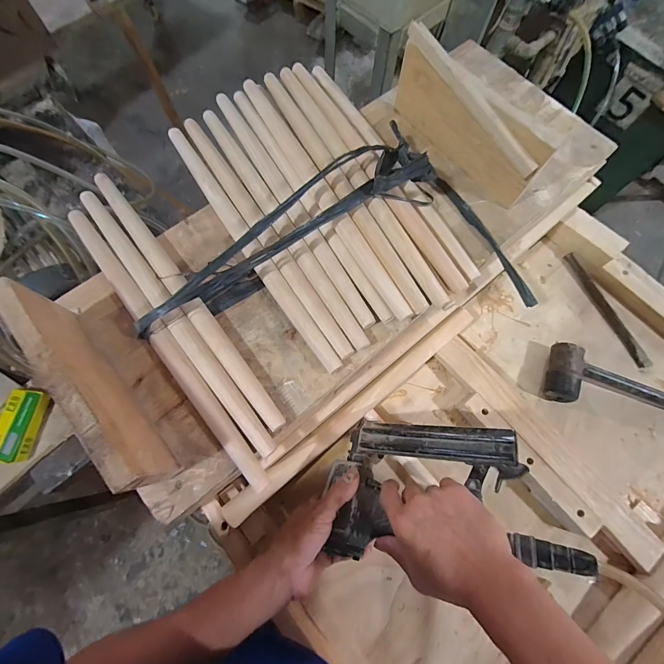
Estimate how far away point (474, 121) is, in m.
0.43
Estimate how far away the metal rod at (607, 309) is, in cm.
59.1
